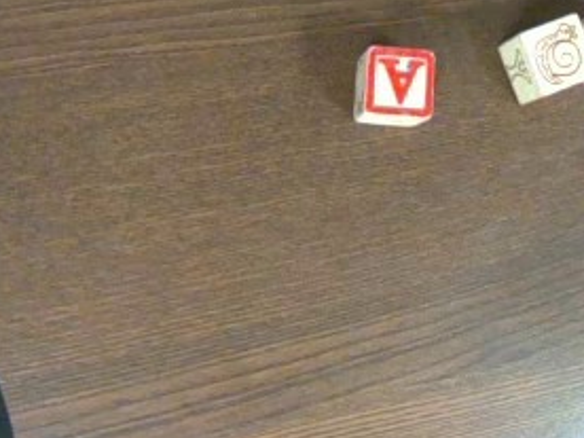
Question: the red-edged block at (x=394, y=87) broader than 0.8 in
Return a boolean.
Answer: true

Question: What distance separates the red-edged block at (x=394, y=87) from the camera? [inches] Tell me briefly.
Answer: In camera coordinates, the red-edged block at (x=394, y=87) has a depth of 11.6 in.

